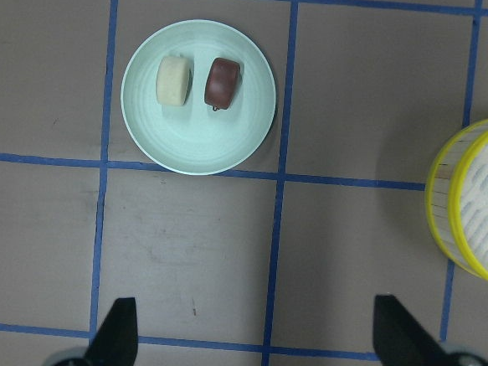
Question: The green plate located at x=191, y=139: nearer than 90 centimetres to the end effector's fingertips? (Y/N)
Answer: Y.

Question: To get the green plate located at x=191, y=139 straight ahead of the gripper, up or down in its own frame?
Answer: Up.

